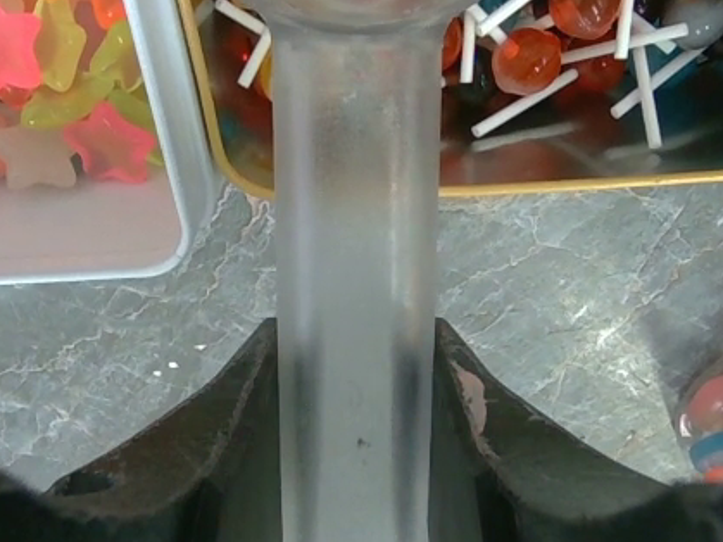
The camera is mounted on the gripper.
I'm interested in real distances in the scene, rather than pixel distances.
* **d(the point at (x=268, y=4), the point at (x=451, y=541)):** 7.3 centimetres
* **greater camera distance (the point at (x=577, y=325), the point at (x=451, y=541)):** the point at (x=577, y=325)
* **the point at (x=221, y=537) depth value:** 6.7 centimetres
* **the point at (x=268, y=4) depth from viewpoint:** 10.0 centimetres
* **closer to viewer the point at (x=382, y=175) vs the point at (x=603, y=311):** the point at (x=382, y=175)
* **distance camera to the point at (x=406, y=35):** 10.3 centimetres
